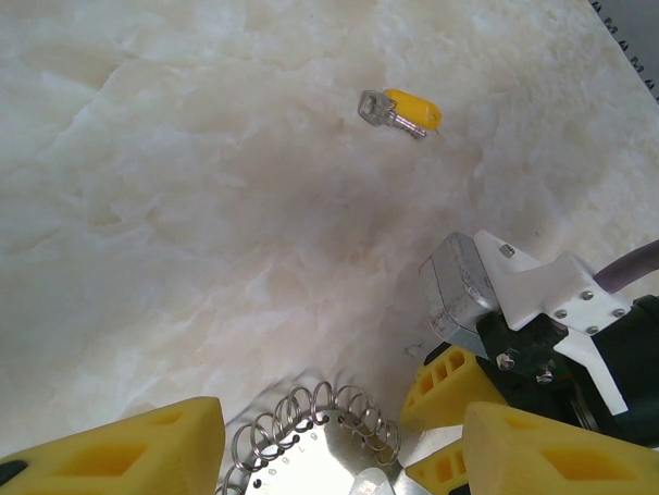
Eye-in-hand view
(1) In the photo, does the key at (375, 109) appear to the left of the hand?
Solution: no
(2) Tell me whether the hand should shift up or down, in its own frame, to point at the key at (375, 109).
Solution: up
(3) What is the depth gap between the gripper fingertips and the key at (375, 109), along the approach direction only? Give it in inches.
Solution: approx. 9.8 in
